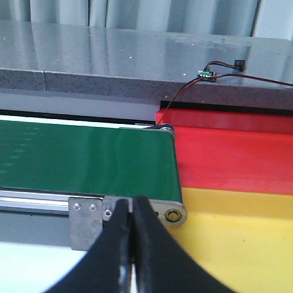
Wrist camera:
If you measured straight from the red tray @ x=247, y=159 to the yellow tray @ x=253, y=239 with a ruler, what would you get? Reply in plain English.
Straight-line distance, the red tray @ x=247, y=159 to the yellow tray @ x=253, y=239: 18.2 cm.
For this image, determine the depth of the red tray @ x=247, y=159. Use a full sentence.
The red tray @ x=247, y=159 has a depth from the camera of 50.5 cm.
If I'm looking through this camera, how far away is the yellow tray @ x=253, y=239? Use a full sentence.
The distance from the camera to the yellow tray @ x=253, y=239 comes out to 34.9 cm.
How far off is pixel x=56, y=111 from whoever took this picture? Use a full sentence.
Looking through the camera, pixel x=56, y=111 is about 59.5 cm away.
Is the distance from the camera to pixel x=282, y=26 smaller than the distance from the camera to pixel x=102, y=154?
No
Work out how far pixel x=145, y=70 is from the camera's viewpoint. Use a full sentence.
The depth at pixel x=145, y=70 is 59.8 cm.
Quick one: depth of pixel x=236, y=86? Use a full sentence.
From the lens, pixel x=236, y=86 is about 54.5 cm away.
